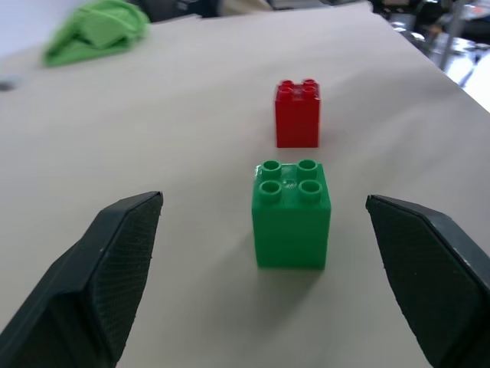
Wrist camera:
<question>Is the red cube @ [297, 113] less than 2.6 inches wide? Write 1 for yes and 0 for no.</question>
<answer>1</answer>
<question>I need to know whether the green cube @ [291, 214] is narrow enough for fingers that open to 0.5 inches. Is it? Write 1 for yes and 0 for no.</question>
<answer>0</answer>
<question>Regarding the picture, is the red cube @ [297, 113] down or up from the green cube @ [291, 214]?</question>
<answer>up</answer>
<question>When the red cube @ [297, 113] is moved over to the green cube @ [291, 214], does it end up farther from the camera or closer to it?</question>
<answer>closer</answer>
